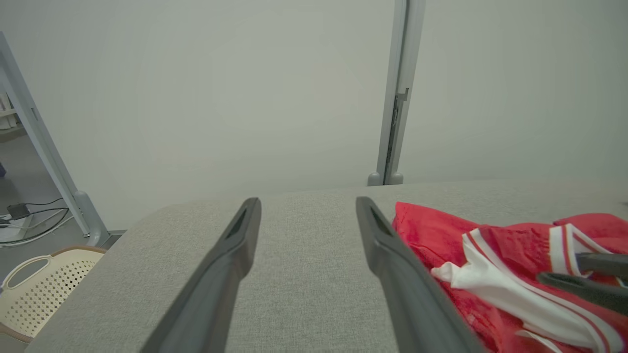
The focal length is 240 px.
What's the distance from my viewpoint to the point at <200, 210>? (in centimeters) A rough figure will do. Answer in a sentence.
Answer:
The camera sees the point at <200, 210> at a depth of 43 cm.
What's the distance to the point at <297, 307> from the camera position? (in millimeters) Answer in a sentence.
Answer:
The point at <297, 307> has a depth from the camera of 239 mm.
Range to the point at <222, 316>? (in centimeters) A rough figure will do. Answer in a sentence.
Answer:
The camera is separated from the point at <222, 316> by 6 cm.
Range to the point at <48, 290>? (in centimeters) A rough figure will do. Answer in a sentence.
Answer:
In this image, the depth of the point at <48, 290> is roughly 61 cm.
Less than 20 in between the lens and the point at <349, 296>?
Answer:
yes
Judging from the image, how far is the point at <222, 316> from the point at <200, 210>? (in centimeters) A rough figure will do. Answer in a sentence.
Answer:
The Euclidean distance from the point at <222, 316> to the point at <200, 210> measures 40 cm.
